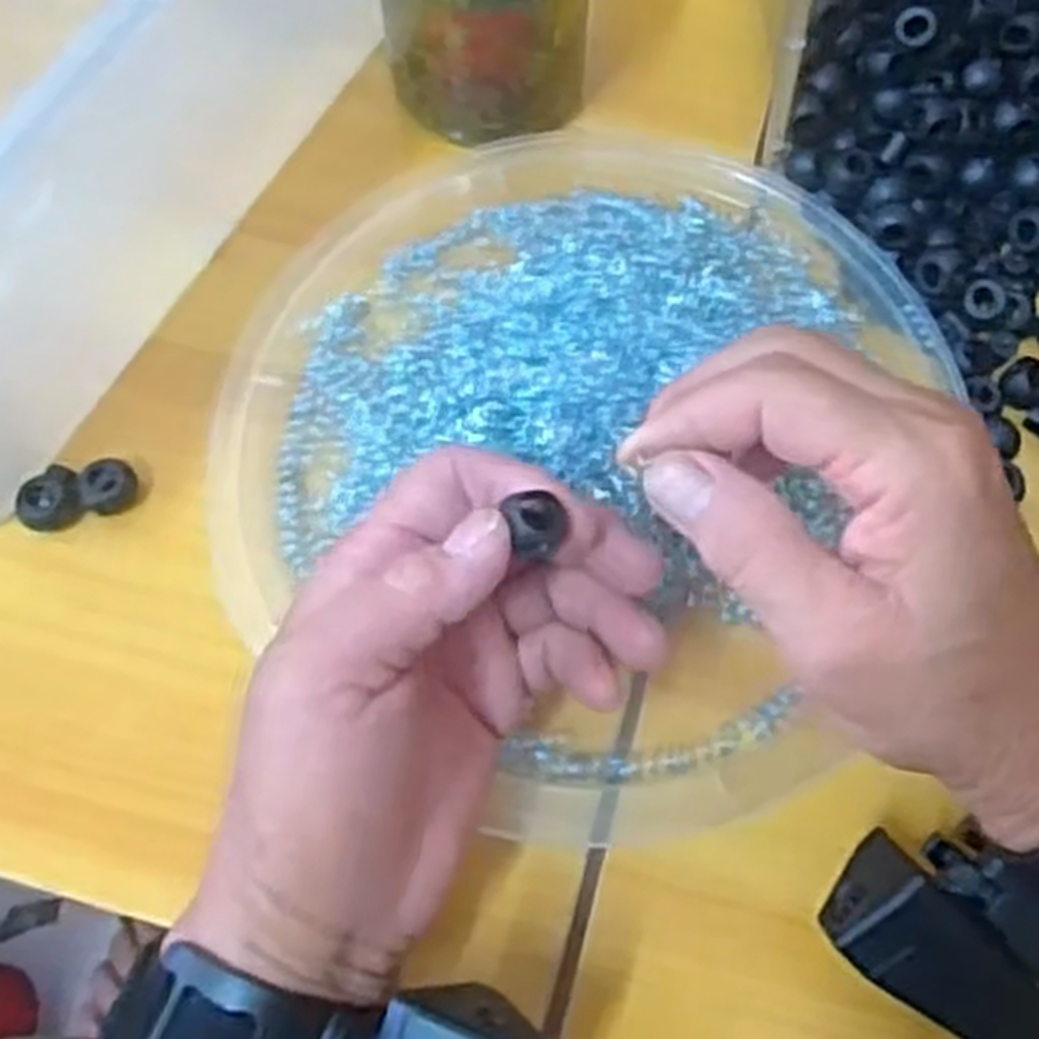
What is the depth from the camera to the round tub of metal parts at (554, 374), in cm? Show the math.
Edge pixels: (220, 396), (964, 396)
Physical span across the view: about 23.7 cm
Apparent span = 964 - 220 = 744 px
Focal length: about 1260 px
Depth = focal length * physical span / apparent span = 1260 * 23.7 / 744 = 40.1 cm
